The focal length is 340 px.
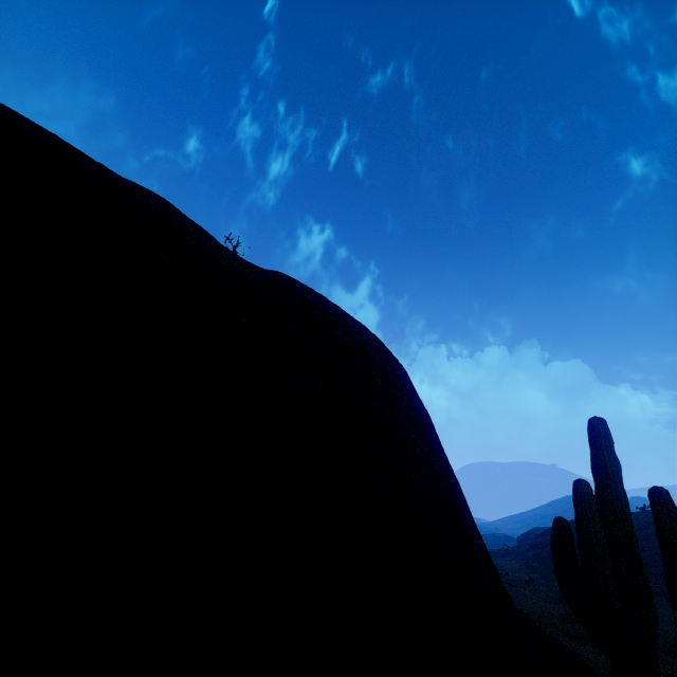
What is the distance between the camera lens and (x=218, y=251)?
249cm

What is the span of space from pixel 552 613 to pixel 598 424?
35.7 feet

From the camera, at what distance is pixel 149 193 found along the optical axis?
238 inches

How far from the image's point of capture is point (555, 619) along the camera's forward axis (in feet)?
35.1

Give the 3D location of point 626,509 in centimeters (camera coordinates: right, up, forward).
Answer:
(446, -264, 523)

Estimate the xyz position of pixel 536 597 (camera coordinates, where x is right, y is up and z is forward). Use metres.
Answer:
(8.82, -11.50, 15.05)

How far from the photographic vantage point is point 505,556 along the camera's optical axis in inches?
1328

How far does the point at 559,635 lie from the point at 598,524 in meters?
7.21

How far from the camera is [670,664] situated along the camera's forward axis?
8164 millimetres

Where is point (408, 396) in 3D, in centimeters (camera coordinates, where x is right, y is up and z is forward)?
(88, -72, 421)

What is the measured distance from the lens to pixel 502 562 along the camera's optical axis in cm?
2991

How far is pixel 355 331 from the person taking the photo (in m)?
4.93

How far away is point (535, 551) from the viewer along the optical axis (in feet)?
95.7

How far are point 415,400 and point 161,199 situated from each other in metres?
5.71

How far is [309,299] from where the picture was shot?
5.44 meters
